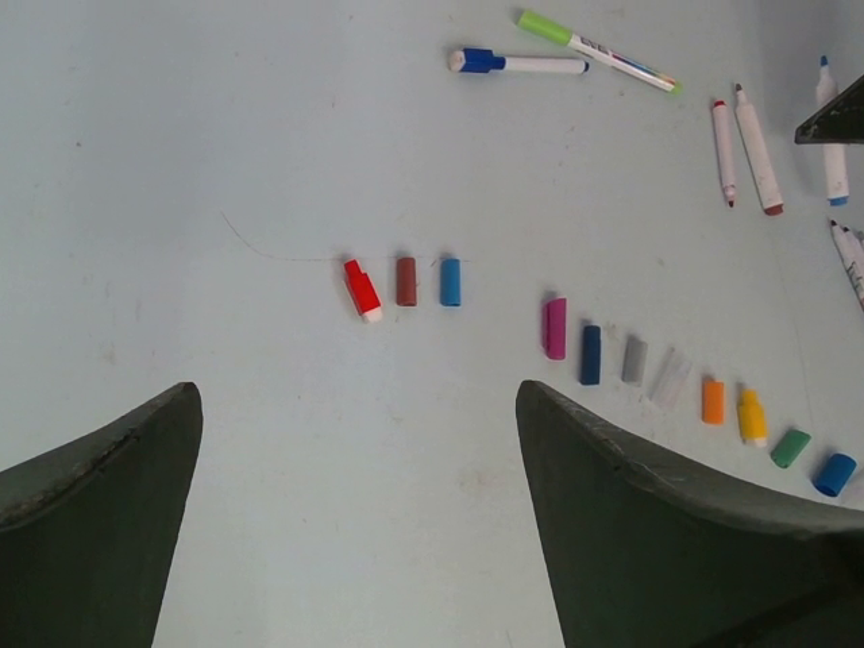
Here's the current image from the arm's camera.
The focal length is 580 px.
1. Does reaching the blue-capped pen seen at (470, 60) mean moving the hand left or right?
Right.
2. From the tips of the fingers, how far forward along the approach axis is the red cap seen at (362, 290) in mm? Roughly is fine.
Approximately 165 mm.
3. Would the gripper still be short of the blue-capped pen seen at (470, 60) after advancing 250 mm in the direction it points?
Yes.
